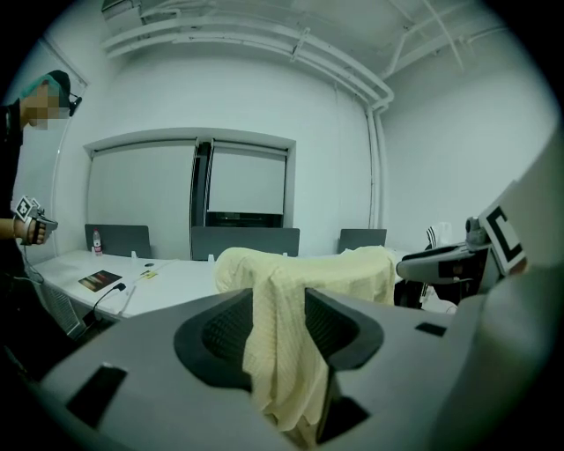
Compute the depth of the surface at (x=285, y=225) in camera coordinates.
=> Approx. 124.2 cm.
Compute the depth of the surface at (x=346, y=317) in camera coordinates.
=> Approx. 6.5 cm.
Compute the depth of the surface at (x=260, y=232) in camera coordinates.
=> Approx. 94.6 cm.
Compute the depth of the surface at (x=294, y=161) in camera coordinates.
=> Approx. 107.9 cm.
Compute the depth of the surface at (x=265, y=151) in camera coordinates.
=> Approx. 114.1 cm.
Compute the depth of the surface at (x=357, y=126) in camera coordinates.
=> Approx. 128.4 cm.
